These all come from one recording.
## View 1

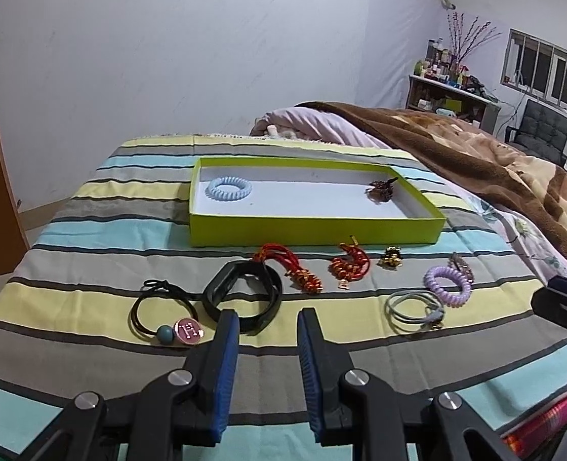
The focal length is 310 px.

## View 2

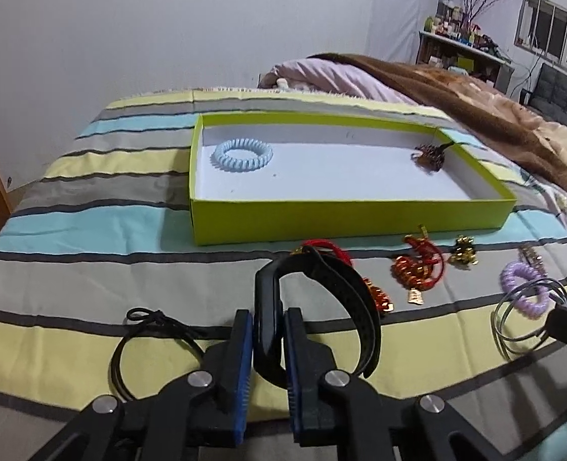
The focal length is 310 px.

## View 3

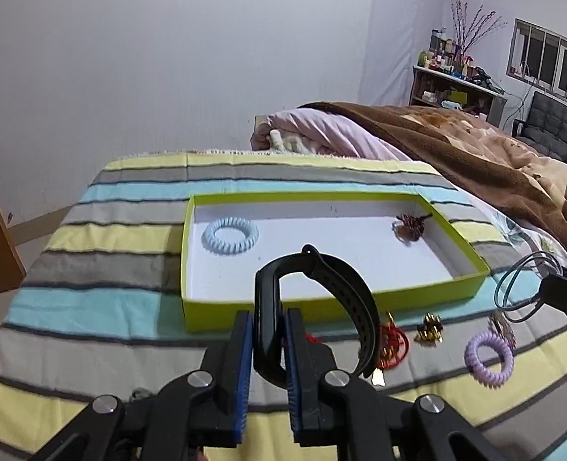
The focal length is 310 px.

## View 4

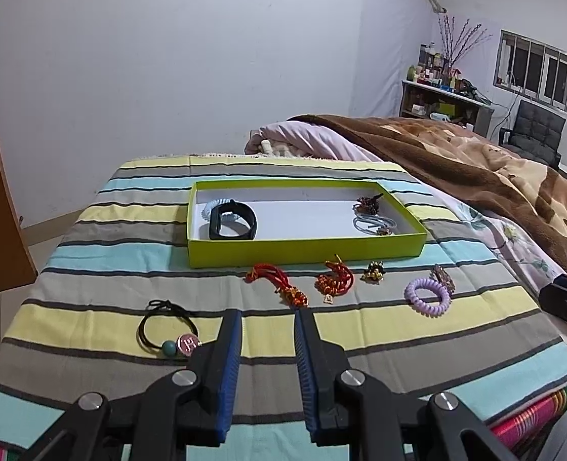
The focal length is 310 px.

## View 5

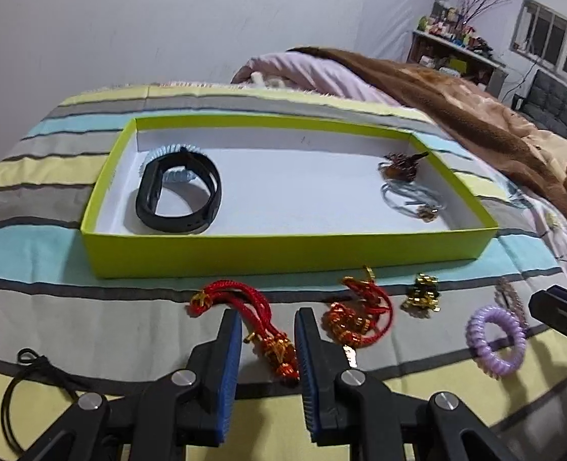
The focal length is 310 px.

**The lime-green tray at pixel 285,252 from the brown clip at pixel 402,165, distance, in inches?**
~6.7 inches

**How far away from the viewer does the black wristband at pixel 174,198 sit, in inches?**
~8.2 inches

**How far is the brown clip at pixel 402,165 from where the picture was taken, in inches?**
~10.7 inches

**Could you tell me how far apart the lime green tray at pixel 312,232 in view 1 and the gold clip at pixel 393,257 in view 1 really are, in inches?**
~3.3 inches

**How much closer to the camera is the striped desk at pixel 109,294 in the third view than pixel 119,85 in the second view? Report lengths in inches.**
31.5 inches

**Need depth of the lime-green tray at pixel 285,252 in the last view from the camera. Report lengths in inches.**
~6.3 inches

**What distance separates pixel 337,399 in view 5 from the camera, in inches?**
~2.9 inches

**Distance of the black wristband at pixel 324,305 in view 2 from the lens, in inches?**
~6.6 inches

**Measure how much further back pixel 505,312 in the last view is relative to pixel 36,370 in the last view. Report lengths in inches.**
~2.8 inches

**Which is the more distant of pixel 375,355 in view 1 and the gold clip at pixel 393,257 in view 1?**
the gold clip at pixel 393,257 in view 1

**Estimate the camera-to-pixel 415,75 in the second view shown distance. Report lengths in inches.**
~28.7 inches

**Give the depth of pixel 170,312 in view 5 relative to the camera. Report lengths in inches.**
~5.7 inches

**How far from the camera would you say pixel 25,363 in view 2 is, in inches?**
~4.2 inches

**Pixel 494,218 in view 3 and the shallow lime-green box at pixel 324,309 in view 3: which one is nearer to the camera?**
the shallow lime-green box at pixel 324,309 in view 3

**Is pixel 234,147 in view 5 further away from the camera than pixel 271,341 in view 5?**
yes

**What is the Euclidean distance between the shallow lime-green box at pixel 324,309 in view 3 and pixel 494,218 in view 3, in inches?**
~19.3 inches

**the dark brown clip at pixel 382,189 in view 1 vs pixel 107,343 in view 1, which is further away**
the dark brown clip at pixel 382,189 in view 1

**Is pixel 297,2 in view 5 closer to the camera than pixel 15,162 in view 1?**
no

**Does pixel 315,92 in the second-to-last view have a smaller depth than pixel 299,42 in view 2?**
no

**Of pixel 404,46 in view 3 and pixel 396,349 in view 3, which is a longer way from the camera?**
pixel 404,46 in view 3

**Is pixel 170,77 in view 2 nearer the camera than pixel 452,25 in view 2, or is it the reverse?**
pixel 170,77 in view 2

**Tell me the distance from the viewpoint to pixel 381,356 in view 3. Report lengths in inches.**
~8.1 inches

